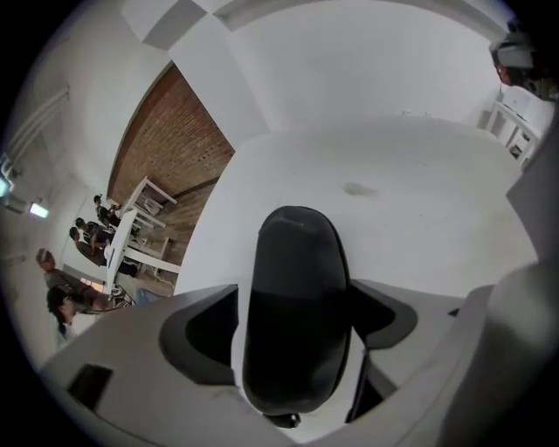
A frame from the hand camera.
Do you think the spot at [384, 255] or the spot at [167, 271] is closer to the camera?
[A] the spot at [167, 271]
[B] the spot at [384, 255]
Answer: [B] the spot at [384, 255]
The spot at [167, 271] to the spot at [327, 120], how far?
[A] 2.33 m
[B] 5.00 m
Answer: [A] 2.33 m
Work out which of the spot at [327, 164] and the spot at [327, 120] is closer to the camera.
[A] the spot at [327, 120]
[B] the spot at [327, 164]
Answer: [B] the spot at [327, 164]
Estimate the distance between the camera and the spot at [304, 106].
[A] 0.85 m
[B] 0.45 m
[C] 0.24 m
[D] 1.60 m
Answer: [A] 0.85 m
